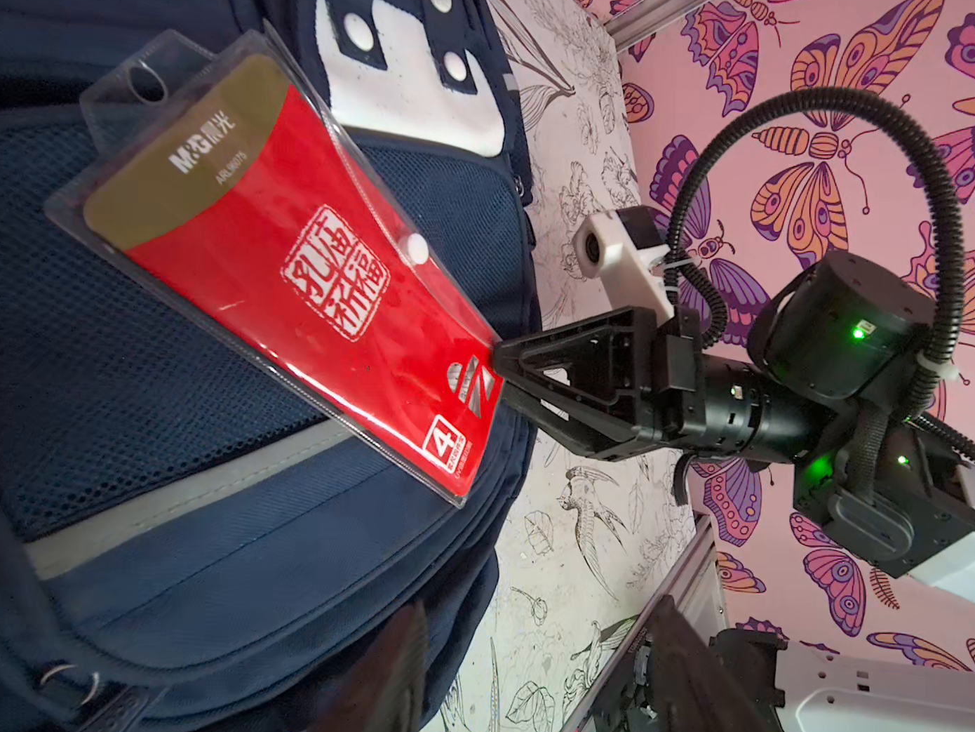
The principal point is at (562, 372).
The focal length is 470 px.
Quick one: the red packet relative to the gripper fingertips, in mm, axes x forward, y left, z up?
60, 95, 98

